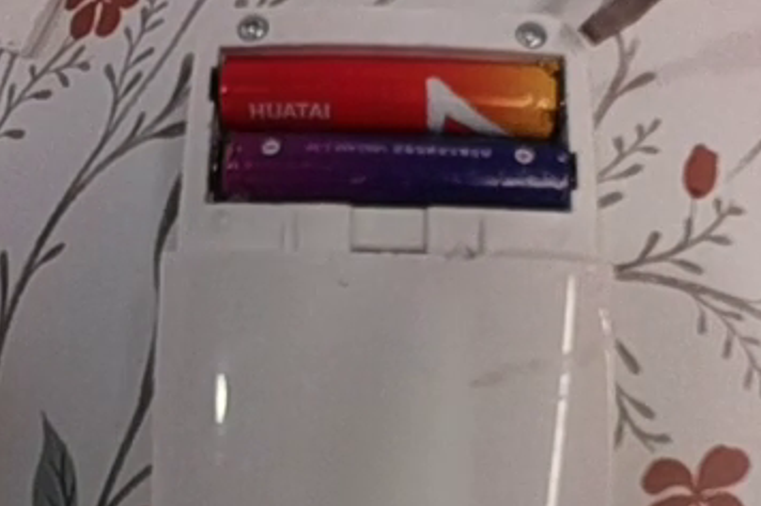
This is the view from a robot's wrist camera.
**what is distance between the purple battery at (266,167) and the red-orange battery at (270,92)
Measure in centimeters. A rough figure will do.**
1 centimeter.

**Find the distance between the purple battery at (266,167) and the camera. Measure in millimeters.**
86 millimeters.

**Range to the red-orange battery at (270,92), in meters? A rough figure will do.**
0.09 meters.

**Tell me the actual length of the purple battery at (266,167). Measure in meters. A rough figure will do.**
0.04 meters.

